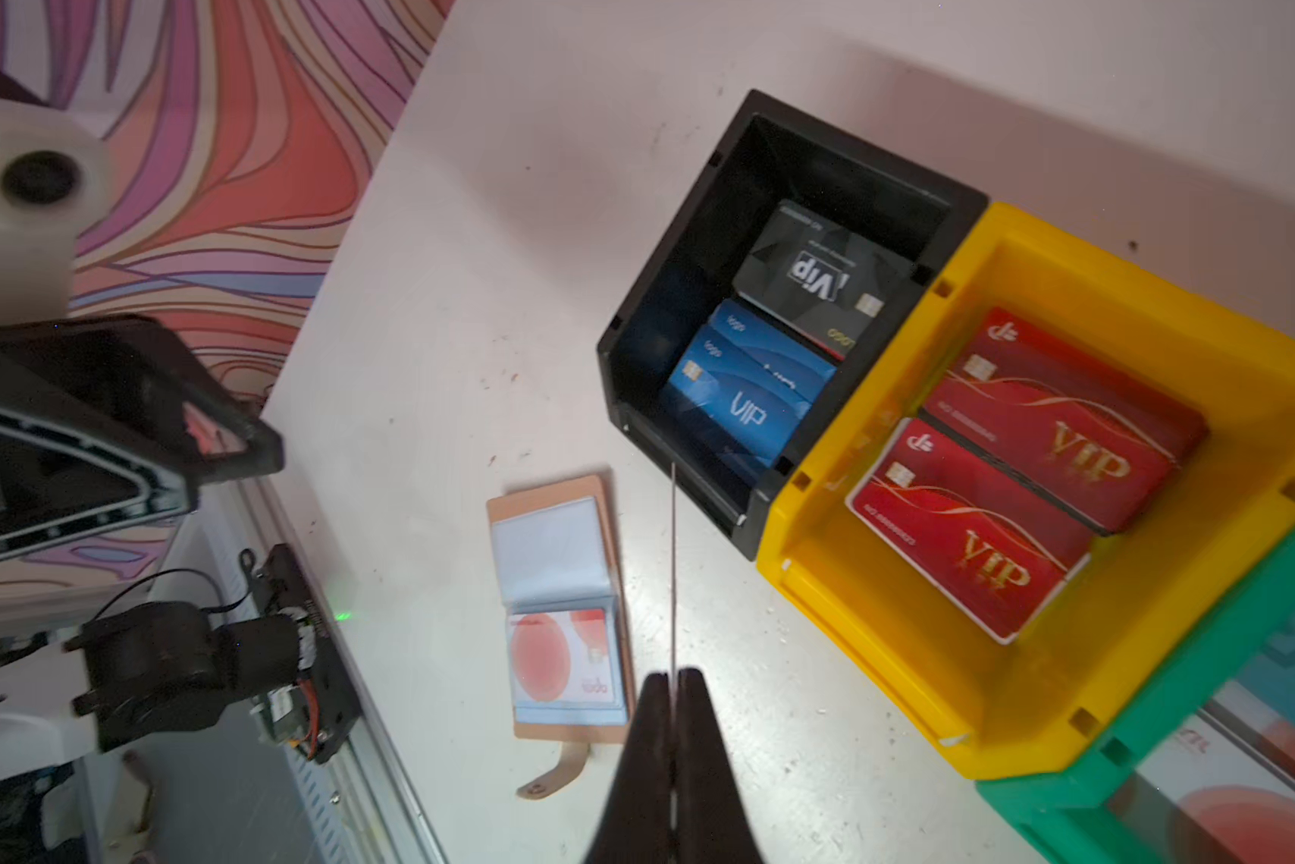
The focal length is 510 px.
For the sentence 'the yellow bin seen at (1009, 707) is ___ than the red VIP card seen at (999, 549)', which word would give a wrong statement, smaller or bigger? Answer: smaller
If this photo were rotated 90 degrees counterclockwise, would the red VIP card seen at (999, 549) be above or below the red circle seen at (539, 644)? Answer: above
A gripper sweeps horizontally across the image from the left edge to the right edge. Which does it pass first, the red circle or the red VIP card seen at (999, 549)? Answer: the red circle
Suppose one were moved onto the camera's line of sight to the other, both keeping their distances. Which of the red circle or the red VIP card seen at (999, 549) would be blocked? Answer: the red circle
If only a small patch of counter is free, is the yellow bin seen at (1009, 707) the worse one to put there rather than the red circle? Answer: yes
